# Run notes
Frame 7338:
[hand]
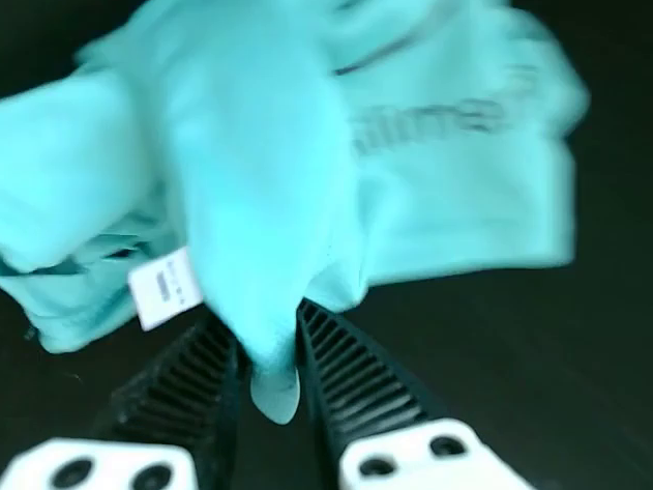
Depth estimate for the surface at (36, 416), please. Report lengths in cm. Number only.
27.3
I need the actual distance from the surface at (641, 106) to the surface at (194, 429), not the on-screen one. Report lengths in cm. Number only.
20.1
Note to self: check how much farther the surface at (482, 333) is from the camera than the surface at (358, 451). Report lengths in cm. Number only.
12.2
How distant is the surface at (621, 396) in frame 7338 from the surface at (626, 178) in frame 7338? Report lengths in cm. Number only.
8.5
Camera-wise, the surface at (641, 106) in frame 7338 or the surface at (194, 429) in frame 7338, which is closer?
surface at (194, 429) in frame 7338
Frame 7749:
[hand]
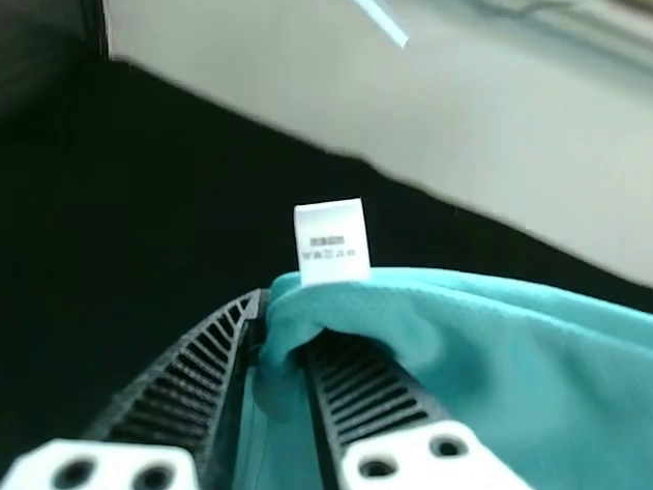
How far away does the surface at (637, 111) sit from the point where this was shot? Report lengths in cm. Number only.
52.7
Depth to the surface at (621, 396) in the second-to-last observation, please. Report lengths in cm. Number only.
18.0
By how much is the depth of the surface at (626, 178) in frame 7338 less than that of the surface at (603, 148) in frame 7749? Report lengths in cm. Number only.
37.1
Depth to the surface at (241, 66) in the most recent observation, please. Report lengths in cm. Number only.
61.2
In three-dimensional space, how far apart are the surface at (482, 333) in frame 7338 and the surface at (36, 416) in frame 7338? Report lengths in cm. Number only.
25.5
